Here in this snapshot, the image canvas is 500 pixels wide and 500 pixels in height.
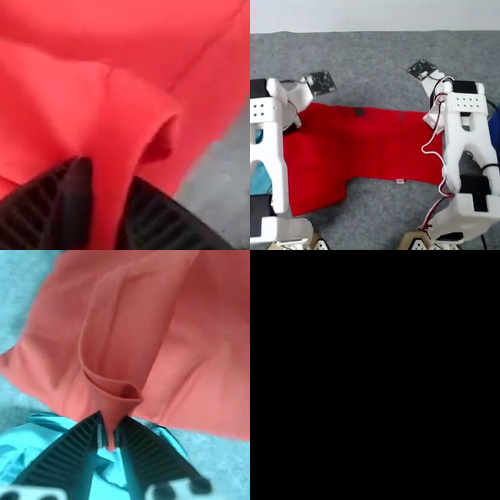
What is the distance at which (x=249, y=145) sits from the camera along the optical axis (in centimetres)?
19.2

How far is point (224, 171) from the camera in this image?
0.641 feet

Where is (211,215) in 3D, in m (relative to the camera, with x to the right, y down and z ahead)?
(0.031, 0.032, 0.202)

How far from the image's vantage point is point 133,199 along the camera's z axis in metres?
0.122

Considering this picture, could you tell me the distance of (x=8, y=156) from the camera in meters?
0.152

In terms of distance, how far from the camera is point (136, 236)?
0.355 feet

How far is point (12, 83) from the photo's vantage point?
150mm

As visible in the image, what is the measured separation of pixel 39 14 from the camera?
0.152 m

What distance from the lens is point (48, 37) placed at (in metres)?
0.154

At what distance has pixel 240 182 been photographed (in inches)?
7.77

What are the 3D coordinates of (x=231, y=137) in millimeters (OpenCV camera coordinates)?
(36, 4, 191)

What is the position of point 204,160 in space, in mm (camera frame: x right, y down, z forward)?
(27, 12, 193)
